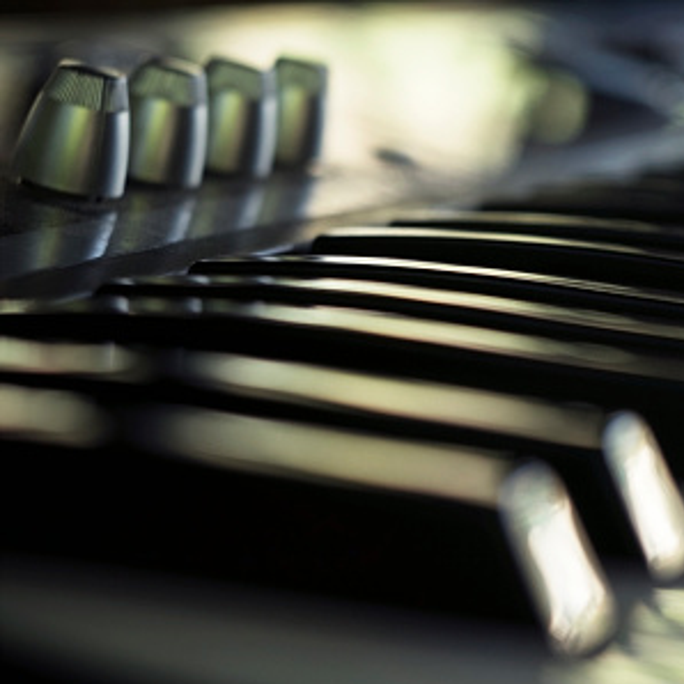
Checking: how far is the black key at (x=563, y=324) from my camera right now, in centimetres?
Around 31.4 centimetres.

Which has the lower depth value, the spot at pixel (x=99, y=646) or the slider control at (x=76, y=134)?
The spot at pixel (x=99, y=646).

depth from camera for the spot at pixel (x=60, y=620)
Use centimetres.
Around 23.7 centimetres.

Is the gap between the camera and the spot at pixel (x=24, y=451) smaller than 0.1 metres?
No.

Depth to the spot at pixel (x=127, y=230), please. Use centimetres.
Around 35.2 centimetres.

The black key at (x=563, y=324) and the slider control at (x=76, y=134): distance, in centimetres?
Around 7.1 centimetres.

